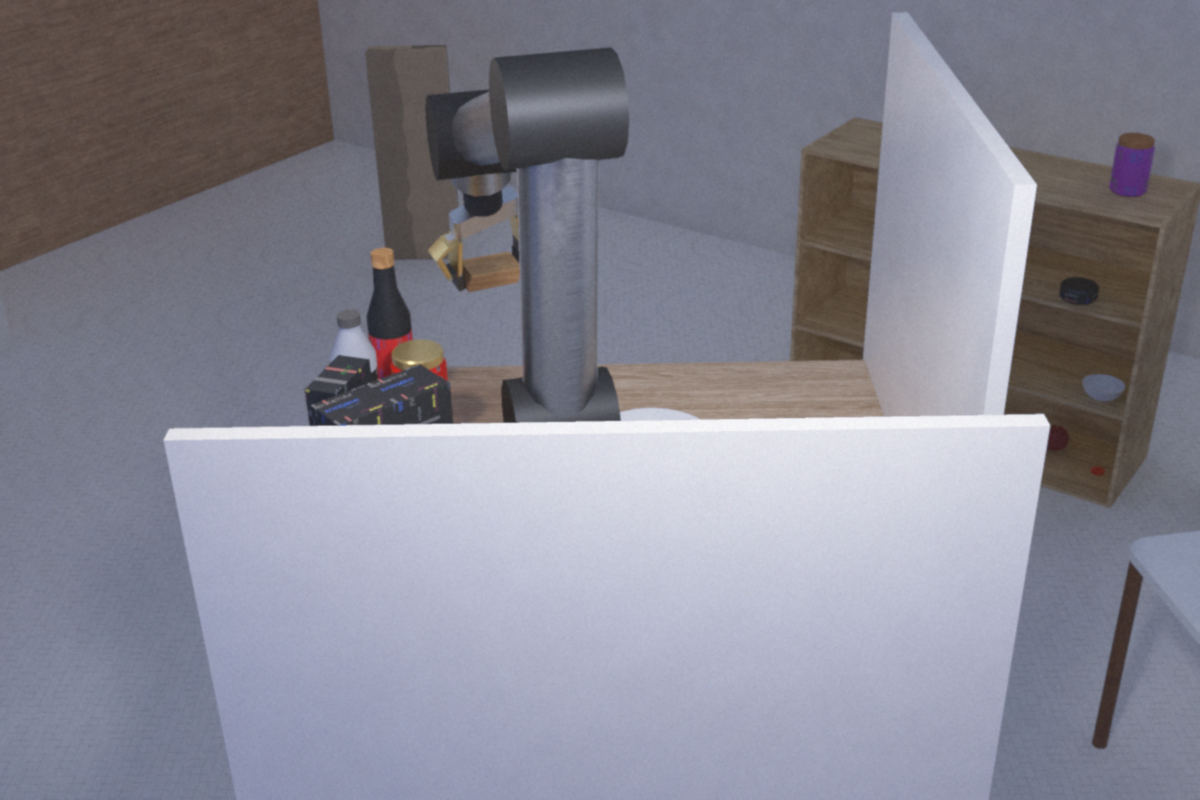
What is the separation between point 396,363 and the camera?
73.03 inches

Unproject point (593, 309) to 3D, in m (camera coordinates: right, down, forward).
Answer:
(-0.006, -0.095, 1.471)

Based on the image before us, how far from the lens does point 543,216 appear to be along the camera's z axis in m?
1.385

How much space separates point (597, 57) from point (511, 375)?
0.790m

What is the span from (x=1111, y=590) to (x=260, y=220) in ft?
10.556

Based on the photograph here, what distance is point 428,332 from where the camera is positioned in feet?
13.848

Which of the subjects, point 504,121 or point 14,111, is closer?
point 504,121

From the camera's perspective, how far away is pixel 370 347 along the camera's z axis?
182.8 centimetres

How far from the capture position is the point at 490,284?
197.2 cm

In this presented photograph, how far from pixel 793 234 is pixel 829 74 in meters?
0.560

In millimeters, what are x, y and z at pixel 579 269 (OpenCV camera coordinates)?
(-20, -133, 1425)

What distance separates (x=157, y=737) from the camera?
2.725m

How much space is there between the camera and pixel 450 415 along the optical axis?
1665mm

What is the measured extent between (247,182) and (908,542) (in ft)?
14.602

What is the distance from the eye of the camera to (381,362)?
192.6 cm

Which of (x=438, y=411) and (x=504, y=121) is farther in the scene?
(x=438, y=411)

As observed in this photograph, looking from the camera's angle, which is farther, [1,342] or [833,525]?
[1,342]

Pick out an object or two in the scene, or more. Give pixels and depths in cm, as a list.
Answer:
- block [490, 271]: 196.1 cm
